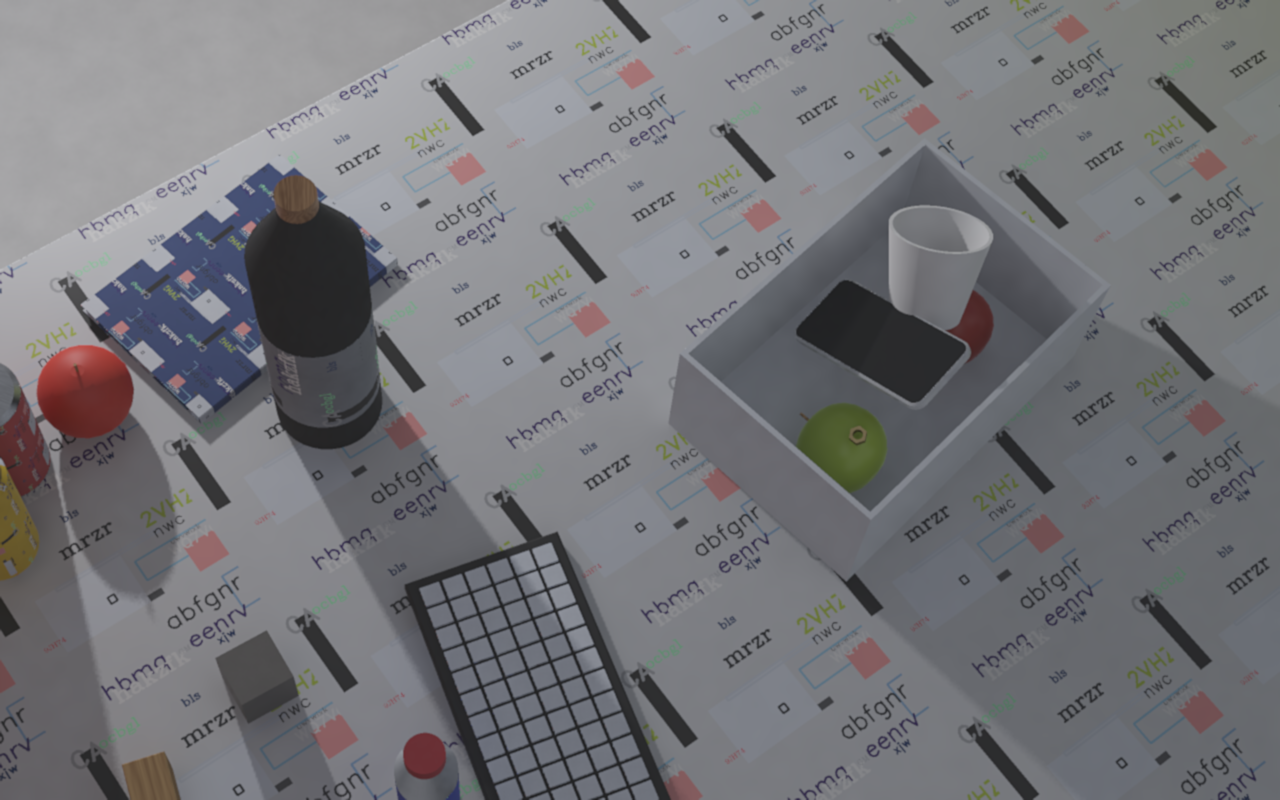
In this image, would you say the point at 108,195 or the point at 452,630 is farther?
the point at 108,195

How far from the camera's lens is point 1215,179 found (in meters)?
1.805

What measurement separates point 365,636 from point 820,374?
1.457 feet

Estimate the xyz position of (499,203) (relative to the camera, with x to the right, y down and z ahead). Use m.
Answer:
(-0.124, -0.174, 1.743)

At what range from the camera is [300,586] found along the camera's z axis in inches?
61.50

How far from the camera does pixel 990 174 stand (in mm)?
1792

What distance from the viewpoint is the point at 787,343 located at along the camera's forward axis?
66.58 inches

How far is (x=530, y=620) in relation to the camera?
5.072ft

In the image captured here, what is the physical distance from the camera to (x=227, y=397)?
64.07 inches

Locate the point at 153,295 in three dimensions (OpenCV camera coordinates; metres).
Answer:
(-0.412, -0.088, 1.665)

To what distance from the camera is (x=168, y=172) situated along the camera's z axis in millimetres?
2707

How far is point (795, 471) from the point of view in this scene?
1530 mm

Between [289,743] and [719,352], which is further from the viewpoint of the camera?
[719,352]

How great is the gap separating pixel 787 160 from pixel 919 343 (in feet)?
0.942

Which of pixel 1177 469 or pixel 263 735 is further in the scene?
pixel 1177 469

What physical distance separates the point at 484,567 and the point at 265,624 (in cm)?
17.7

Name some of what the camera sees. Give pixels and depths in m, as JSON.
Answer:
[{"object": "block", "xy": [257, 676], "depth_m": 1.480}, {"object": "phone", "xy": [882, 344], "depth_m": 1.586}]

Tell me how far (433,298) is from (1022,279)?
1.654 feet
